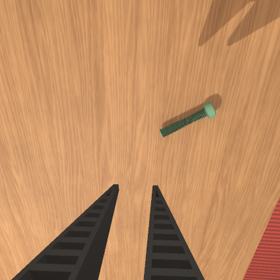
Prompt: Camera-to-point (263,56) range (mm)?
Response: approx. 190 mm

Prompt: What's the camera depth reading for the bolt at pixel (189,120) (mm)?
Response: approx. 214 mm

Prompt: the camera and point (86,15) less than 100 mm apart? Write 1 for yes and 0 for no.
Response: 0

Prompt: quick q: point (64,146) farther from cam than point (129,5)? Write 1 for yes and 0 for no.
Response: 1

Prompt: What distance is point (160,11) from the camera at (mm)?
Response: approx. 185 mm

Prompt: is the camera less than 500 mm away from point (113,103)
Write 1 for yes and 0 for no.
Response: 1

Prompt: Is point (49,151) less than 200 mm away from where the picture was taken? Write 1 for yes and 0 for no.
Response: 0

